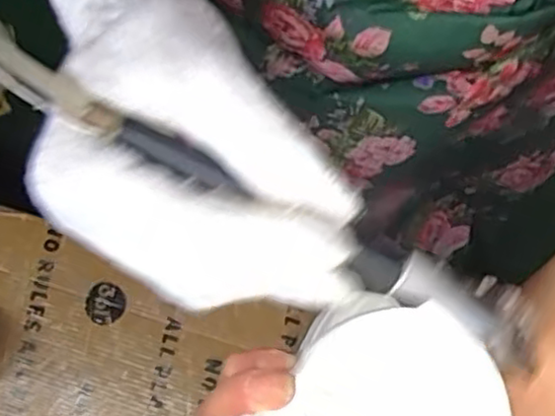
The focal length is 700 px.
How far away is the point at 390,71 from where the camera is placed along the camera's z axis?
0.357 m

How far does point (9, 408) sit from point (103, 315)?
10.0 cm

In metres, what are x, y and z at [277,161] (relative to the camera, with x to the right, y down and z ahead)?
(0.000, -0.014, 0.214)

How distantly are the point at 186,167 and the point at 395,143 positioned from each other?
188 millimetres

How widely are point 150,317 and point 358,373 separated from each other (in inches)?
12.24

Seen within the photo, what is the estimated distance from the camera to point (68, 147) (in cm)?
21.5

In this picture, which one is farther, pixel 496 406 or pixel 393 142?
pixel 393 142

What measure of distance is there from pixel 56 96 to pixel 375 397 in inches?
6.28

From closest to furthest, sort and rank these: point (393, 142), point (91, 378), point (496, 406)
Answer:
point (496, 406), point (393, 142), point (91, 378)

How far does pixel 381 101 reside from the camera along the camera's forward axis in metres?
0.357

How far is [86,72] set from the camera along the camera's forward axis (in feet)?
0.736

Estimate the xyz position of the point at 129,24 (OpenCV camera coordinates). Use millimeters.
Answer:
(-48, -59, 228)

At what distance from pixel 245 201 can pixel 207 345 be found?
35.8cm

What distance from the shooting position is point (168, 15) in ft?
0.748

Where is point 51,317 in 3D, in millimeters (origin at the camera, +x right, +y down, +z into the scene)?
(-181, 89, 550)

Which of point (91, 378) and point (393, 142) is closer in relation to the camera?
point (393, 142)

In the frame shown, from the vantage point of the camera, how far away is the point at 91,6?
0.803 ft

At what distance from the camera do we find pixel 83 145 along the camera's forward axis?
21.5cm

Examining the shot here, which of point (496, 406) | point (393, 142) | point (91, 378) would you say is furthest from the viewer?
point (91, 378)

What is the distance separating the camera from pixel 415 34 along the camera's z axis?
0.340 m

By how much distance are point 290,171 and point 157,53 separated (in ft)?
0.182

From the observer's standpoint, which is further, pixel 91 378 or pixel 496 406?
pixel 91 378

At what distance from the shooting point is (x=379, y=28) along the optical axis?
338mm
